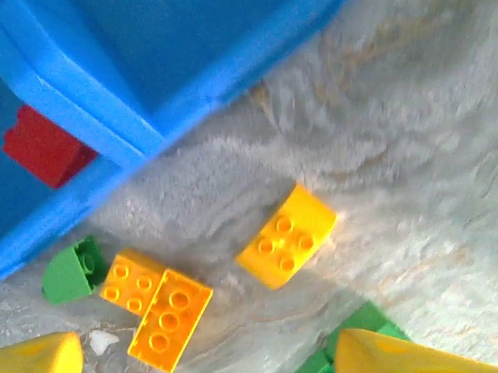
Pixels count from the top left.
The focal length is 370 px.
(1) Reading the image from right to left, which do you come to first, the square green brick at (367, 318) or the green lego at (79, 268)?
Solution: the square green brick
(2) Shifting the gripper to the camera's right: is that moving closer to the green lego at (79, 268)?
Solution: no
